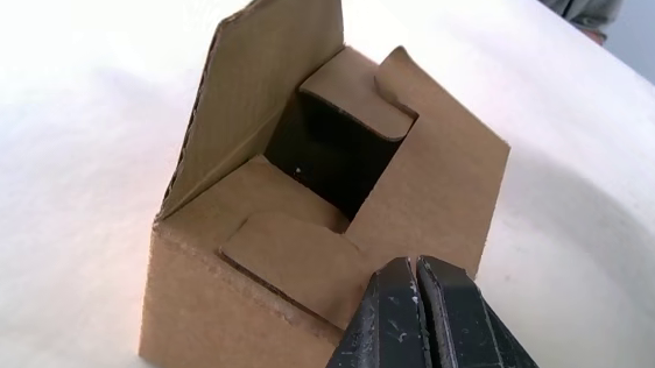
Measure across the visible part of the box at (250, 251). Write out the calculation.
Physical size: about 12.2 cm
Endpoints: (149, 359), (421, 70)
Size in the image = sqrt((421 - 149)^2 + (359 - 70)^2) = 397 px
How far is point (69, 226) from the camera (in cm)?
14.2
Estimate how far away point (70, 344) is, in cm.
12.2
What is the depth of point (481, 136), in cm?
15.3
